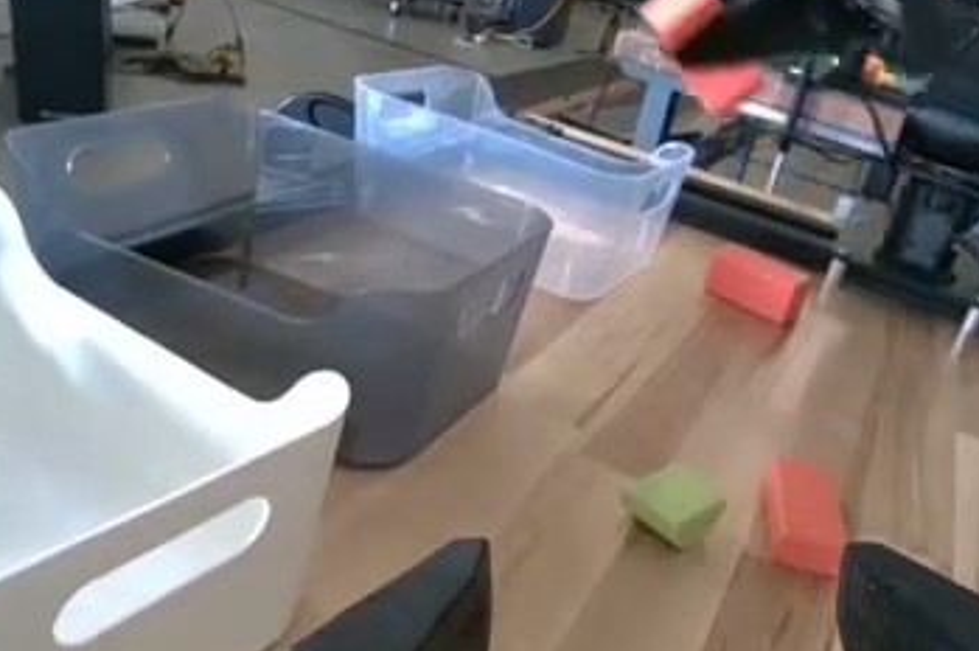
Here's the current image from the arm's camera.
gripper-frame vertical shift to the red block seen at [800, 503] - down by 10.9 cm
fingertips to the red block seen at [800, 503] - 29.4 cm
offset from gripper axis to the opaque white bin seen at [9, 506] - left by 20.5 cm, down by 7.0 cm
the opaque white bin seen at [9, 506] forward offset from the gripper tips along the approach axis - 17.4 cm
